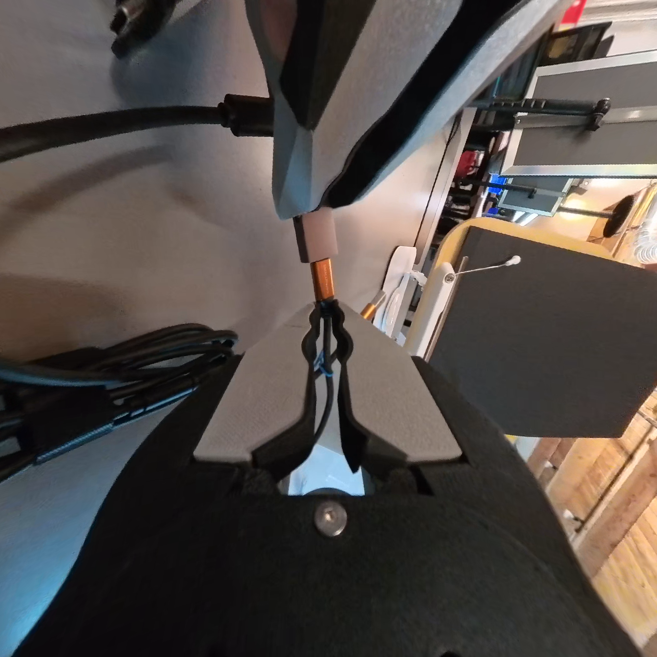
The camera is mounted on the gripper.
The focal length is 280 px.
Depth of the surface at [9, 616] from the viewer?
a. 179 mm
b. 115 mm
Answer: b
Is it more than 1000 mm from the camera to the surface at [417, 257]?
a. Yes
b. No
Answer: b
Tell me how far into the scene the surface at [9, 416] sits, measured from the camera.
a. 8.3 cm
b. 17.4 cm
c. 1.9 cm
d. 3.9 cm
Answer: a
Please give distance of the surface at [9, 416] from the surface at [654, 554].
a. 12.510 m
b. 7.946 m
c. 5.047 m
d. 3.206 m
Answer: c
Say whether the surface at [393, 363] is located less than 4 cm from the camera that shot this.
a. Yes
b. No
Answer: b
